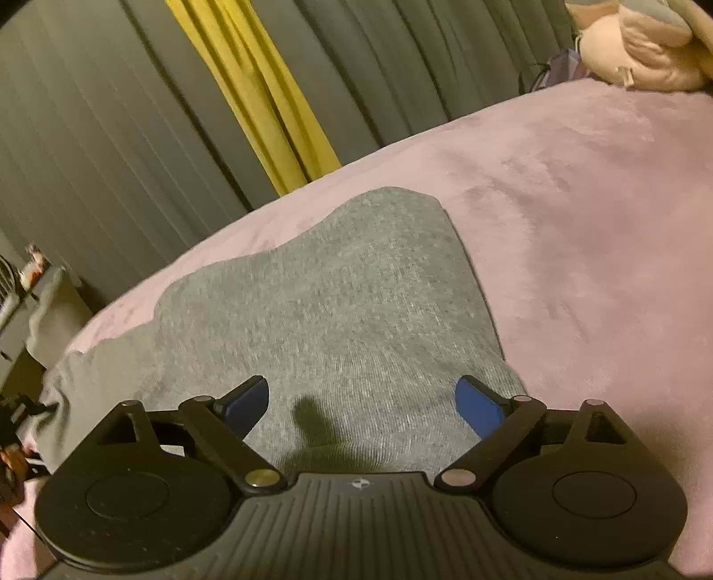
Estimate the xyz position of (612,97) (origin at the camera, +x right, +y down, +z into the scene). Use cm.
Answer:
(37.0, -30.5, 31.4)

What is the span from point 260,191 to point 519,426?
53.71 inches

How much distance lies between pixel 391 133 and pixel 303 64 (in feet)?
1.412

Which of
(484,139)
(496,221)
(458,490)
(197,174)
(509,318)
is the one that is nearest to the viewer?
(458,490)

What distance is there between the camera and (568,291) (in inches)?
7.56

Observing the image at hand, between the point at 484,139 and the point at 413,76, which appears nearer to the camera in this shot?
the point at 484,139

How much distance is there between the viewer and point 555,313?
187 mm

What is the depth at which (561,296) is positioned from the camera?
192mm

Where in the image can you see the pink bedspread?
(579, 188)

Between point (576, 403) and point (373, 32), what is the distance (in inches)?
49.05

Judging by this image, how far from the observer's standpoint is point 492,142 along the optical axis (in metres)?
0.348

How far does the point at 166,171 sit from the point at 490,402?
4.823 feet

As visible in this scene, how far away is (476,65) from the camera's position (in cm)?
97.4

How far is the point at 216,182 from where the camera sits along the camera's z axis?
1207 mm

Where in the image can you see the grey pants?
(338, 304)

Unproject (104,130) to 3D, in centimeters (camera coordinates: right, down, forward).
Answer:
(-109.2, -72.8, 92.9)

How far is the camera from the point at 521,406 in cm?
8.7

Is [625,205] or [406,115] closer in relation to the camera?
[625,205]

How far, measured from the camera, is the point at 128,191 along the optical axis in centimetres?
114.5
